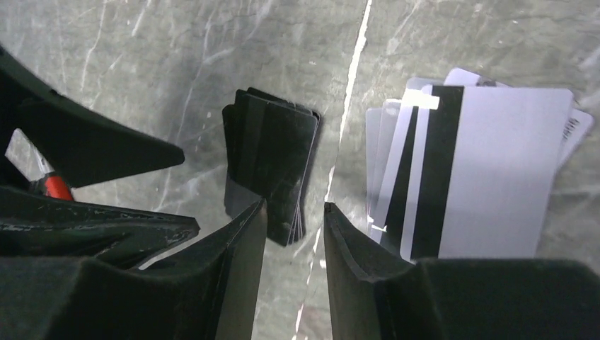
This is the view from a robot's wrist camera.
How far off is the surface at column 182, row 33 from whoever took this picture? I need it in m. 0.215 m
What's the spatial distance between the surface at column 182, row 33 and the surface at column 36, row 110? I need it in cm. 10.0 cm
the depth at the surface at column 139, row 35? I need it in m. 0.239 m
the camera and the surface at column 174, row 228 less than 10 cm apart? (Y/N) N
